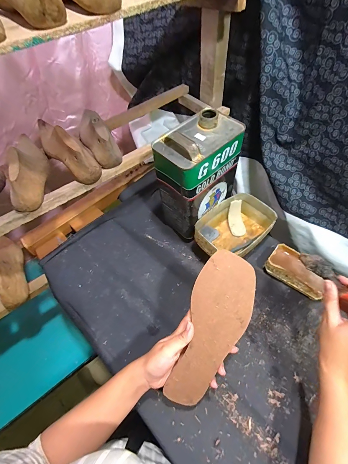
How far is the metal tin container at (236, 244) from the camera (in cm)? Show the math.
Endpoints: (205, 253), (262, 202)
True size ~ 18.2 cm
Size in the image = sqrt((262 - 205)**2 + (253 - 202)**2) = 76 px
Focal length ~ 230 px
Distance = focal length * true size / size in the image = 230 * 18.2 / 76 = 55.1 cm
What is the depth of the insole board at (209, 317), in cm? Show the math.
Endpoints: (234, 253), (188, 406)
True size ~ 23.4 cm
Size in the image = sqrt((234 - 188)**2 + (406 - 253)**2) = 160 px
Distance = focal length * true size / size in the image = 230 * 23.4 / 160 = 33.6 cm
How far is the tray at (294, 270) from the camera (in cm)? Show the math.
Endpoints: (267, 260), (323, 293)
True size ~ 14.1 cm
Size in the image = sqrt((323 - 267)**2 + (293 - 260)**2) = 65 px
Distance = focal length * true size / size in the image = 230 * 14.1 / 65 = 49.9 cm
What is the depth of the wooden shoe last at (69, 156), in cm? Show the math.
Endpoints: (37, 121), (101, 176)
True size ~ 18.1 cm
Size in the image = sqrt((101 - 37)**2 + (176 - 121)**2) = 84 px
Distance = focal length * true size / size in the image = 230 * 18.1 / 84 = 49.6 cm
